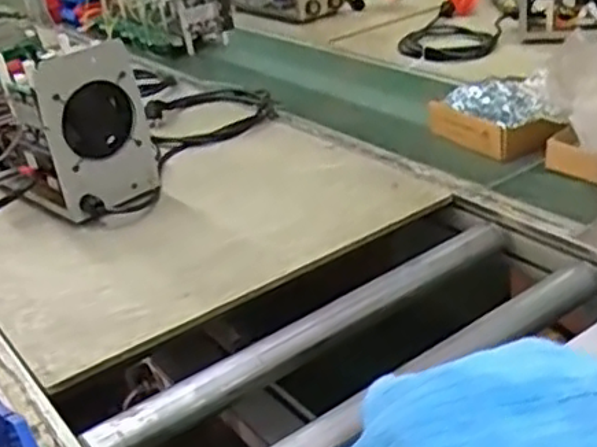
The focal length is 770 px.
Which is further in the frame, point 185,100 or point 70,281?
point 185,100

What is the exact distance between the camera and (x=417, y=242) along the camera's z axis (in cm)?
109.4

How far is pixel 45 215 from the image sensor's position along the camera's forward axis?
1215 millimetres

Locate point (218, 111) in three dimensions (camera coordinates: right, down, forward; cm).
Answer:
(-15.5, -21.8, 154.8)

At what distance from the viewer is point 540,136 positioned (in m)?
1.151

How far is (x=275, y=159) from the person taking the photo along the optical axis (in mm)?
1328

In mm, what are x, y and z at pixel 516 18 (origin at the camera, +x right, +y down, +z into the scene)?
(501, -468, 1789)

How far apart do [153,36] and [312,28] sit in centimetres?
41.8

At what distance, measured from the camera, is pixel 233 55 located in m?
2.025

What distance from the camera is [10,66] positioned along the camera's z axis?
121.7 cm

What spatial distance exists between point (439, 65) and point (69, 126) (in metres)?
0.934

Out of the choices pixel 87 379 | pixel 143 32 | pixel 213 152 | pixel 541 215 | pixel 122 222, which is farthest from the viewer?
pixel 143 32

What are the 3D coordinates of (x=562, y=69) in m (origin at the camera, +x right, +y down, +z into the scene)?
(0.372, -0.217, 1.094)

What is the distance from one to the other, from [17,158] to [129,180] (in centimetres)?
22.1

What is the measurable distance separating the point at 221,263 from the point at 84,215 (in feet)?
0.891

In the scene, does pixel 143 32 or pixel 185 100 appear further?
pixel 143 32

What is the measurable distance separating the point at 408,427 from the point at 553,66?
0.971 m

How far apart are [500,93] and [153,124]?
0.646m

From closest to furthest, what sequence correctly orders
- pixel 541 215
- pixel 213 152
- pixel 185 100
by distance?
pixel 541 215 → pixel 213 152 → pixel 185 100

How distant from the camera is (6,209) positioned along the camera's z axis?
1.202 meters

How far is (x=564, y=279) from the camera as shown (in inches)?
35.58

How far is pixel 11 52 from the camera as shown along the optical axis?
1214 mm

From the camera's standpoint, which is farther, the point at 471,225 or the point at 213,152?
the point at 213,152
